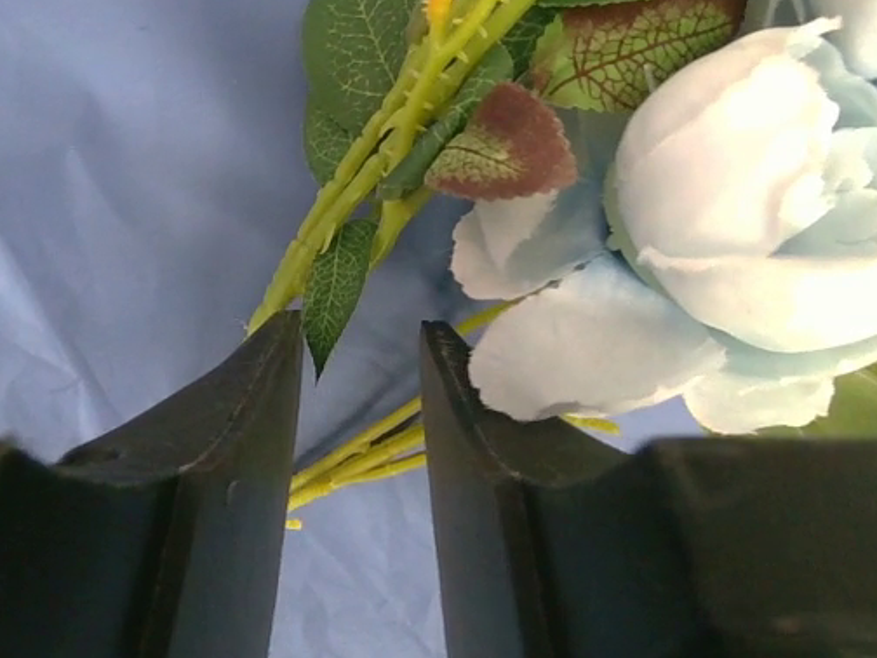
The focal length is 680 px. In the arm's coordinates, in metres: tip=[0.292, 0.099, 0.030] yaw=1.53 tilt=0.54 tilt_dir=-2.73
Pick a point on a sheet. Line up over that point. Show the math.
Sheet: pixel (61, 188)
Going straight down, the gripper lands at: (378, 307)
Gap right in the picture ≈ -0.083 m
Gap up in the picture ≈ 0.023 m
Picture right, in the arm's axes = (cos(yaw), sin(yaw)) = (cos(1.53), sin(1.53)) = (0.041, 0.999)
Picture up, in the arm's axes = (-sin(yaw), cos(yaw)) = (-0.999, 0.041)
Move = gap right · picture right + gap up · picture up = -0.083 · (0.041, 0.999) + 0.023 · (-0.999, 0.041) = (-0.026, -0.082) m
Goal = tip + move = (0.292, 0.099) + (-0.026, -0.082) = (0.266, 0.017) m
Distance to move = √((-0.026)² + (-0.082)²) = 0.086 m
Lined up before moving (within 0.02 m)? 0.086 ≥ 0.02, so no
